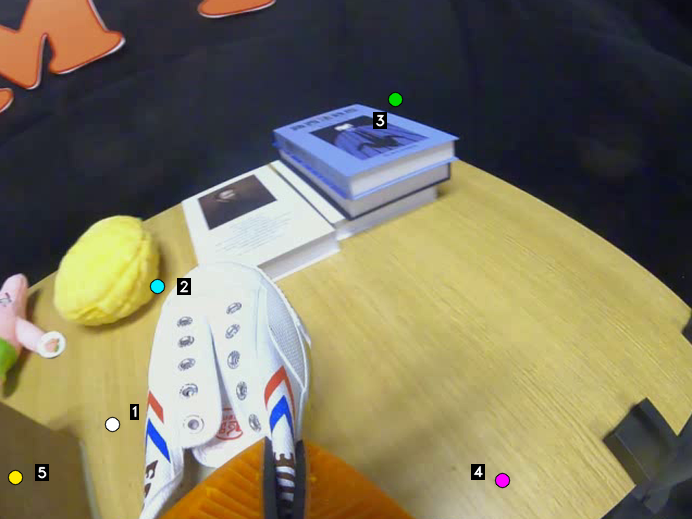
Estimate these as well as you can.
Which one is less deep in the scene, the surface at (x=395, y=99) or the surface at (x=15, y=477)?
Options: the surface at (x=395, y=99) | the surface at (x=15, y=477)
the surface at (x=15, y=477)
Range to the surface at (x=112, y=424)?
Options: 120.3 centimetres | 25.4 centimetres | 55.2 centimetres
25.4 centimetres
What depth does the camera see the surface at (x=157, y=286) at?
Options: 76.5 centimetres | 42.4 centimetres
42.4 centimetres
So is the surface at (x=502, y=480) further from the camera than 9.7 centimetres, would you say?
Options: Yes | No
Yes
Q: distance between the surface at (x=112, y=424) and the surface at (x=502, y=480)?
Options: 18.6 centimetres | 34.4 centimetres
34.4 centimetres
